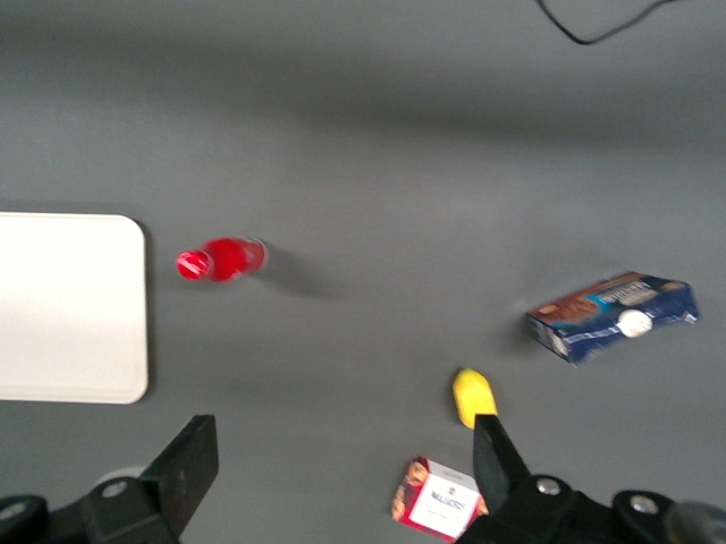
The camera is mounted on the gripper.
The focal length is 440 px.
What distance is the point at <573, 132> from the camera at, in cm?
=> About 58.7 cm from the camera.
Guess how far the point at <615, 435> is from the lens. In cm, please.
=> Roughly 62.4 cm.
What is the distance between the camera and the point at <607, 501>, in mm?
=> Roughly 633 mm from the viewpoint.
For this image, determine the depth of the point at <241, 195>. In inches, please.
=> Roughly 23.6 in from the viewpoint.
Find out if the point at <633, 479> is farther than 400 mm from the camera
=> Yes
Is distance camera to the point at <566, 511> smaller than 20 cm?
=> Yes
